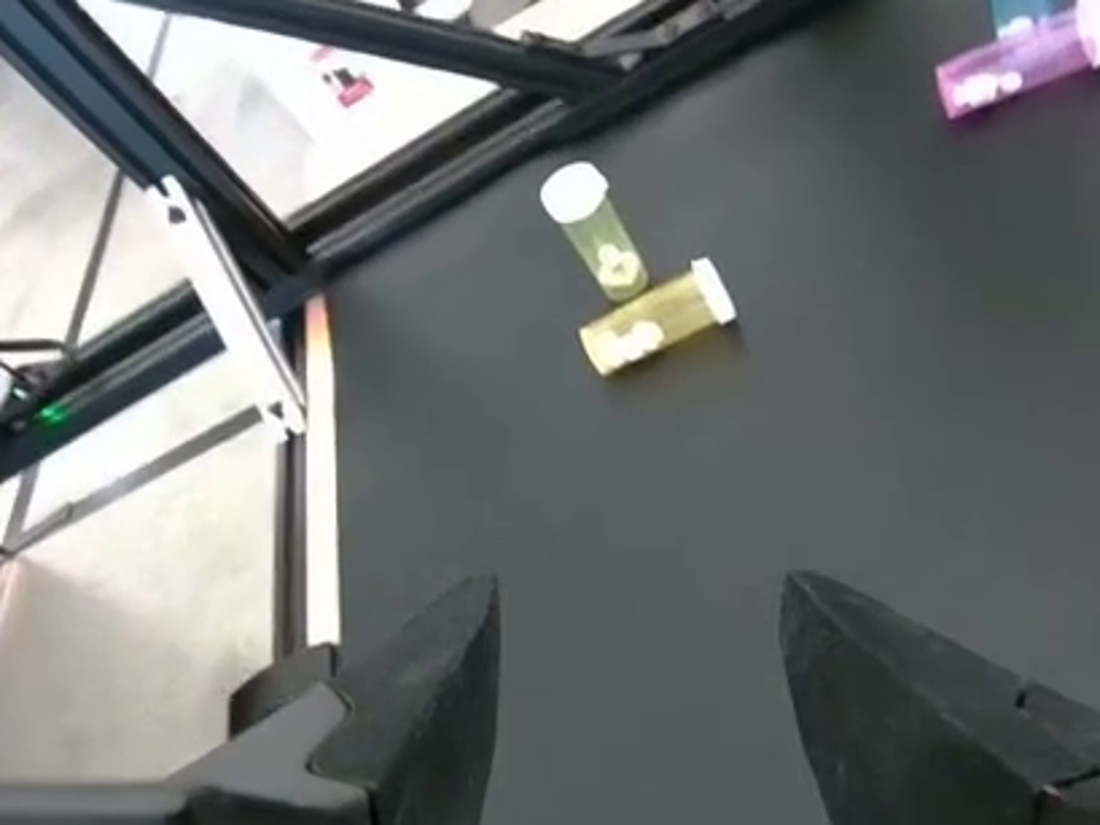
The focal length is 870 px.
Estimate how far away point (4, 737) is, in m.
1.790
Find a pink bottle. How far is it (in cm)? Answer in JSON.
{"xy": [1055, 47], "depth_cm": 34.3}
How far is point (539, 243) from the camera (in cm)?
46.0
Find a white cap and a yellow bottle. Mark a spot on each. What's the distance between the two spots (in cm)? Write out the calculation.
White cap: pixel (571, 194), depth ≈ 36.9 cm
Yellow bottle: pixel (687, 305), depth ≈ 36.2 cm
Gap across the image ≈ 6.8 cm
Depth gap = 36.9 - 36.2 = 0.7 cm
Distance = √(gap across the image² + depth gap²) = √(6.8² + 0.7²) = 6.8 cm
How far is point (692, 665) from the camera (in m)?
0.293
